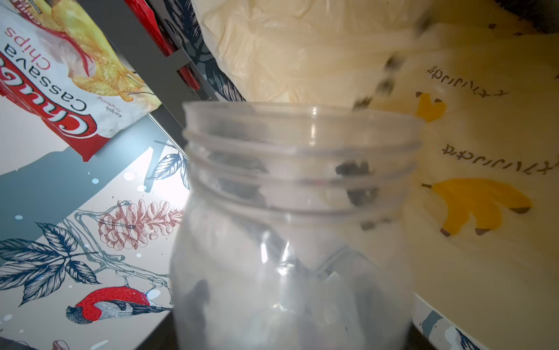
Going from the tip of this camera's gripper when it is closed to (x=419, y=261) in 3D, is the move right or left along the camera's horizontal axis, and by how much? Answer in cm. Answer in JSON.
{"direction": "right", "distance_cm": 10.1}

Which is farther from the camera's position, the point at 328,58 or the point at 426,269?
the point at 328,58

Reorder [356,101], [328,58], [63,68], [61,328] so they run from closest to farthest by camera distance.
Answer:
[328,58]
[356,101]
[63,68]
[61,328]

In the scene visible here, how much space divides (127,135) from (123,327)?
448mm

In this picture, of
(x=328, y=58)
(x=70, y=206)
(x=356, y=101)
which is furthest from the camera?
(x=70, y=206)

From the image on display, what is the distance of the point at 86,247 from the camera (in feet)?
1.332

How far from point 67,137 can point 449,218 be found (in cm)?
47.9

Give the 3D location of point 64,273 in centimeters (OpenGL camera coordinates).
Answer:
(-44.2, -19.8, -40.6)

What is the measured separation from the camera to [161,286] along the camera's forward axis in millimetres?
486

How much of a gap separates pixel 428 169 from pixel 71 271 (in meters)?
0.645

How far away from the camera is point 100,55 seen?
229mm

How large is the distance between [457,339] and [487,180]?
0.440 m

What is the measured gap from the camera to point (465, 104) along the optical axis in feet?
0.648

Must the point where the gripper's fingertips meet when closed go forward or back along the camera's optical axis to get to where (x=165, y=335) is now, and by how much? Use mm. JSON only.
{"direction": "back", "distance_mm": 34}

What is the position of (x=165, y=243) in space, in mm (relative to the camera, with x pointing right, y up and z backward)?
(-263, -157, -460)

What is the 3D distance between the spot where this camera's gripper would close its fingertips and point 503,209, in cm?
15.4

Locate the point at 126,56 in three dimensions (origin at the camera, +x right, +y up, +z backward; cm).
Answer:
(-15.5, 10.9, -19.9)

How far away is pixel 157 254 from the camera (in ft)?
1.514

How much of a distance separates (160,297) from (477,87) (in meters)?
0.692

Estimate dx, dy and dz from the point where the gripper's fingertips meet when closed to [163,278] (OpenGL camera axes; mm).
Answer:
(-282, -195, -387)

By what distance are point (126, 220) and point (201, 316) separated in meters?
0.457

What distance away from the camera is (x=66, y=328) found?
0.438 meters

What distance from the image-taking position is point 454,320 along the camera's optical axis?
10.7cm

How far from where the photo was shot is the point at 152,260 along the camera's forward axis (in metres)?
0.462

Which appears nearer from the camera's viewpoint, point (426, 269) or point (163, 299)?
point (426, 269)

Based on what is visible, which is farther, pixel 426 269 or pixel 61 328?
pixel 61 328

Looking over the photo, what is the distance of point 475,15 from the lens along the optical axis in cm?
21.9
